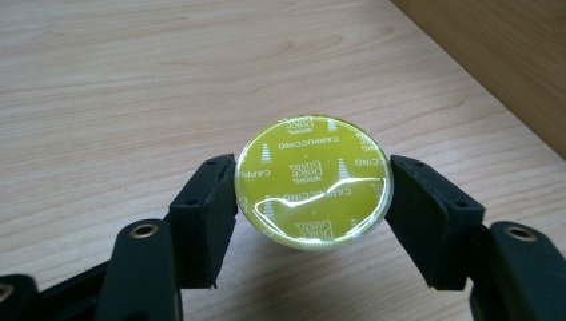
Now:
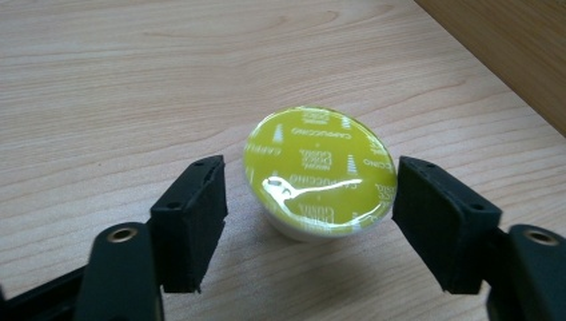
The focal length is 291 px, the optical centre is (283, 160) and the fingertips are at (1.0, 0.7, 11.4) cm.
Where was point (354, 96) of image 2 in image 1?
[358, 119]
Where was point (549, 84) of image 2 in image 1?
[542, 106]
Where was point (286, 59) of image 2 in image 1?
[293, 84]
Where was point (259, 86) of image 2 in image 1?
[269, 111]
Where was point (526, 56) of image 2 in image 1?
[520, 79]
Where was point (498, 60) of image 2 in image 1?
[494, 82]
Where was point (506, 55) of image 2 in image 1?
[502, 77]
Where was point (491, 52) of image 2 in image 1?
[488, 74]
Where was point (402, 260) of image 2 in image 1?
[404, 276]
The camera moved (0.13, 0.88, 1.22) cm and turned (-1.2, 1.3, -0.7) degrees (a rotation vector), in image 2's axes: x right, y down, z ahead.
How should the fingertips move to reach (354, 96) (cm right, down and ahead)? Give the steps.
Match in image 1: (358, 119)
Lens distortion: small
Without the rotation = (358, 119) rotated by (1.2, -1.3, 0.7) degrees = (352, 114)
Parallax in y = 114 − 96 = 18 px
Pixels from centre = 114 − 160 = -46 px
Depth = (focal length × move down − pixels from centre × move ahead) / parallax = (291 × 0.88 − (-46) × 1.22) / 18 = (256.08 − (-56.12)) / 18 = 312.2 / 18 = 17.3 cm
Right of the camera = (x − centre x) × depth / focal length = (354 − 283) × 17.3 / 291 = 4.2 cm
Down from the camera = (y − centre y) × depth / focal length = (96 − 160) × 17.3 / 291 = -3.8 cm
From the fingertips = (right, down, depth) − fingertips = (4.2, -3.8, 17.3) − (1.0, 0.7, 11.4) = (3.2, -4.5, 5.9) cm
Would closing now pinch that exact spot? no
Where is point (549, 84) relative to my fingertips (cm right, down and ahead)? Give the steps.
Match in image 1: (542, 106)
Lens distortion: small
Without the rotation = (542, 106) rotated by (1.2, -1.3, 0.7) degrees = (532, 104)
Parallax in y = 104 − 84 = 20 px
Pixels from centre = 104 − 160 = -56 px
Depth = (focal length × move down − pixels from centre × move ahead) / parallax = (291 × 0.88 − (-56) × 1.22) / 20 = (256.08 − (-68.32)) / 20 = 324.4 / 20 = 16.2 cm
Right of the camera ≈ 15.0 cm
Down from the camera ≈ -4.3 cm
From the fingertips = (right, down, depth) − fingertips = (15.0, -4.3, 16.2) − (1.0, 0.7, 11.4) = (14.0, -5.0, 4.8) cm
Would closing now pinch that exact spot? no
